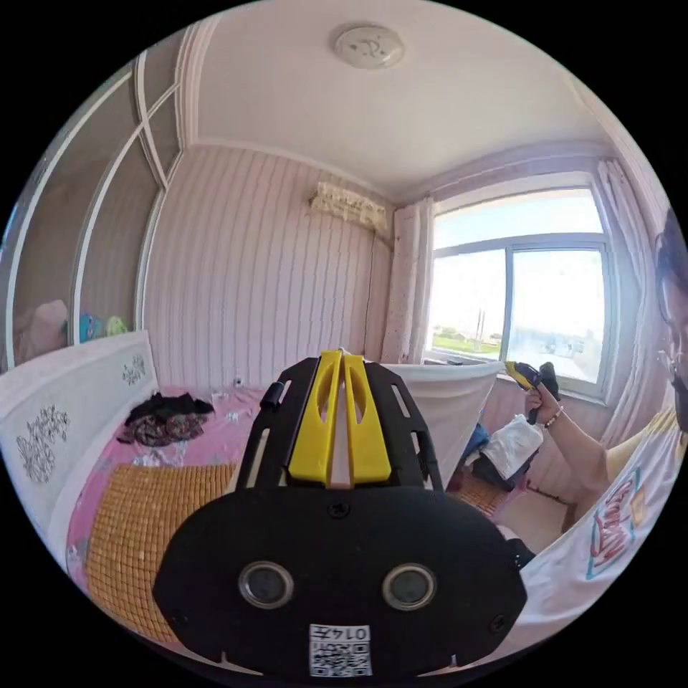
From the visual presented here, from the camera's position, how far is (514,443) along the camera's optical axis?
717mm

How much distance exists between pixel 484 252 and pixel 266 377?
2.754 meters

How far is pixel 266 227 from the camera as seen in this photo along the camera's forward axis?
160.7 cm

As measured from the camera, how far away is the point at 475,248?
1905mm

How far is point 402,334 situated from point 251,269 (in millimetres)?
1772

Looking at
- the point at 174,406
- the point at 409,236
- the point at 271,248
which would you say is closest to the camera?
the point at 174,406

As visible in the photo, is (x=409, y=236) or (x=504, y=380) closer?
(x=504, y=380)

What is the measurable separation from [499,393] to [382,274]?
1914 millimetres

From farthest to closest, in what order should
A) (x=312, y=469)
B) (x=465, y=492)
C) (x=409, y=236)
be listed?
1. (x=409, y=236)
2. (x=465, y=492)
3. (x=312, y=469)

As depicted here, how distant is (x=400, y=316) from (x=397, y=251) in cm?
88.7

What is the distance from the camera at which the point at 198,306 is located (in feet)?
4.708

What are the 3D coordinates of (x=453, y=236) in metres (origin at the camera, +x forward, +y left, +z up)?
(2.171, -1.413, 1.497)

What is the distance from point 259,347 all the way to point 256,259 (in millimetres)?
831

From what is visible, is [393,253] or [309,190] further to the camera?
[393,253]

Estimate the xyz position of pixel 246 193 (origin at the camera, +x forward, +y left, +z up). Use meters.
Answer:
(1.420, 0.932, 1.476)

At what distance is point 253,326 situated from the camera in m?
1.740

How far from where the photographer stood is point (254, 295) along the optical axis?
1.691 m

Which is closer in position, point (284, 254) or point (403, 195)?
point (284, 254)

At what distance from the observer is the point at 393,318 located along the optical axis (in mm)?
2471

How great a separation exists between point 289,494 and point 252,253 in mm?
1987

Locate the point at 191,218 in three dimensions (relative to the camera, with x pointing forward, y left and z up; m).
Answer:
(1.221, 1.349, 1.151)

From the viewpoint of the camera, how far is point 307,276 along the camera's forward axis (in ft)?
6.316

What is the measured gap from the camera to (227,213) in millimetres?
1384
